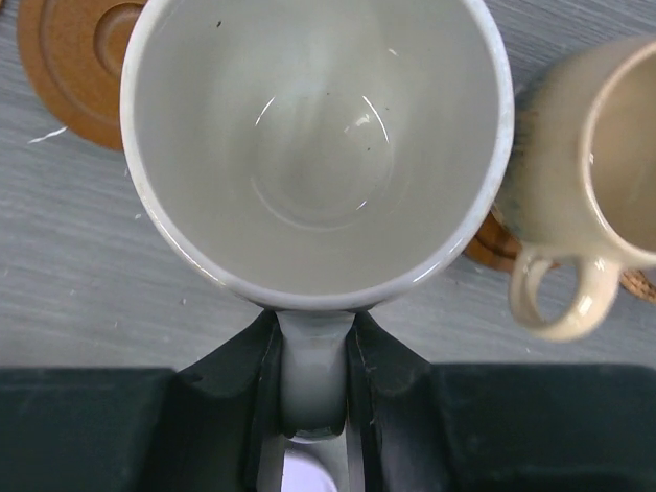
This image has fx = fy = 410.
(1) Which is further off, the surface at 353,243 or the surface at 72,134? Format: JSON
Solution: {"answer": "surface at 72,134"}
(2) Find the real distance, not the image one, between the tan mug at pixel 609,185 and the bare ringed brown coaster at pixel 71,65. Use cm. Format: JSON
Solution: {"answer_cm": 28.3}
(3) Give me the direct distance from the surface at 438,314 to the surface at 430,338. Use cm. Format: JSON
Solution: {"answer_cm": 1.6}
(4) Is the bare ringed brown coaster at pixel 71,65 in excess of 9 centimetres from the lens? Format: JSON
Solution: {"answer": true}
